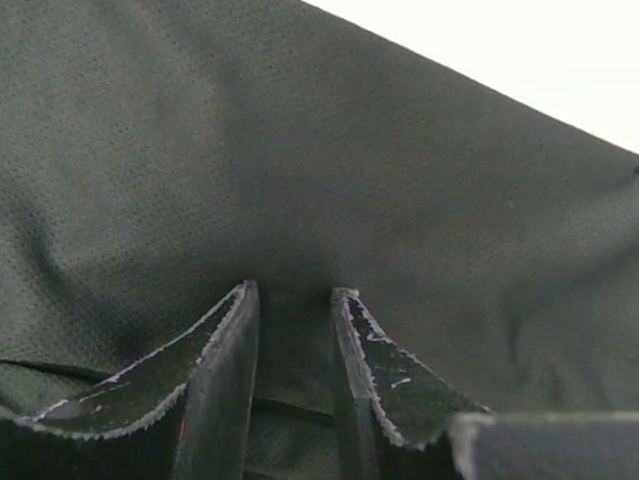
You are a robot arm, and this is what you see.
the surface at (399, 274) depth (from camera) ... 17.3cm
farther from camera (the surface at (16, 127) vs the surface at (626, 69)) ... the surface at (626, 69)
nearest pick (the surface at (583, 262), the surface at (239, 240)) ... the surface at (239, 240)
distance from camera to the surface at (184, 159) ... 14.7cm
